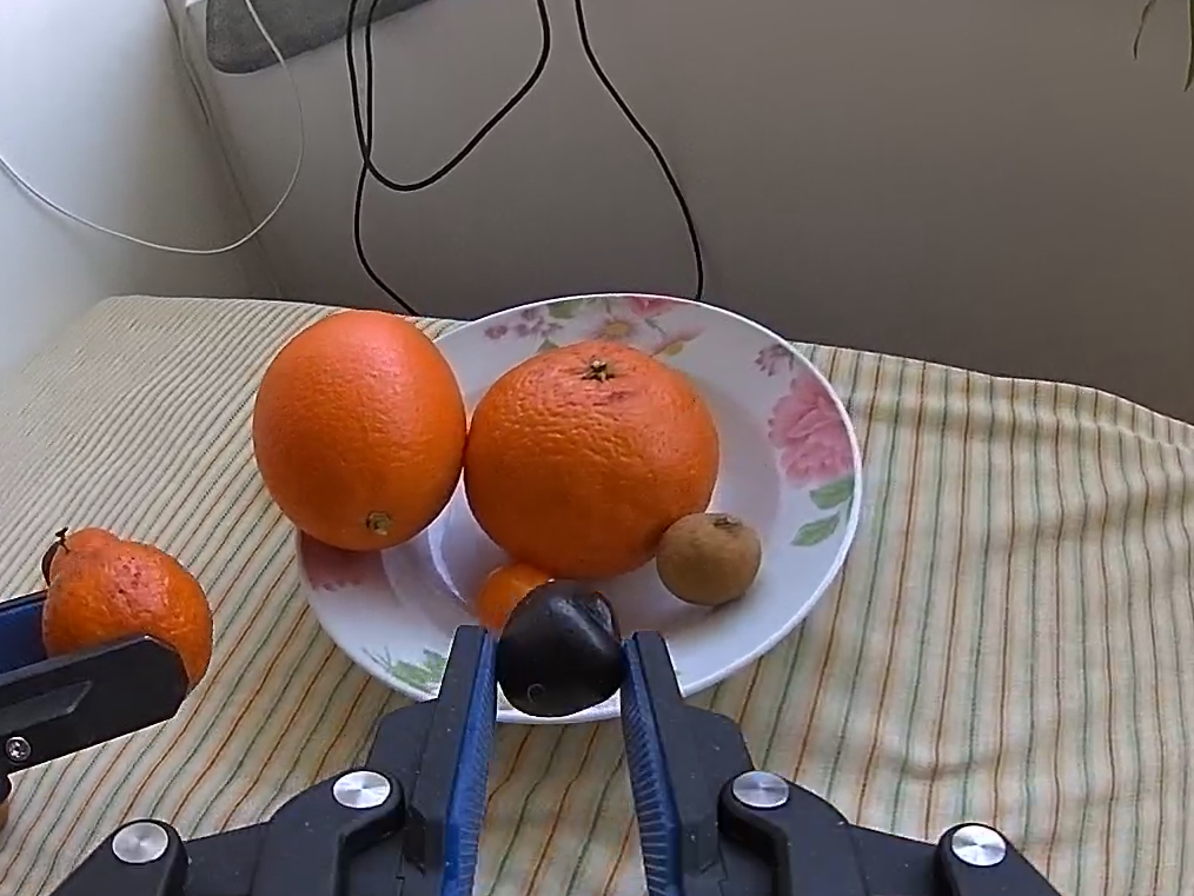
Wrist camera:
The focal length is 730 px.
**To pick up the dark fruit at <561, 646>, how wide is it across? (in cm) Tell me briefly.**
About 2.0cm, judging by the image.

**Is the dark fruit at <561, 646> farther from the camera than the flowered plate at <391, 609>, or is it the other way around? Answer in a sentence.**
It's the flowered plate.

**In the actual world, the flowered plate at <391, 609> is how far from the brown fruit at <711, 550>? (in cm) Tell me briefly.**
Around 9.4cm.

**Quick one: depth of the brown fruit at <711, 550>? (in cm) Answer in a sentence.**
That's 18.0cm.

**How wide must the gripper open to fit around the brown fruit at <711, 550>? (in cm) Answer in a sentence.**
I'd estimate 2.7cm.

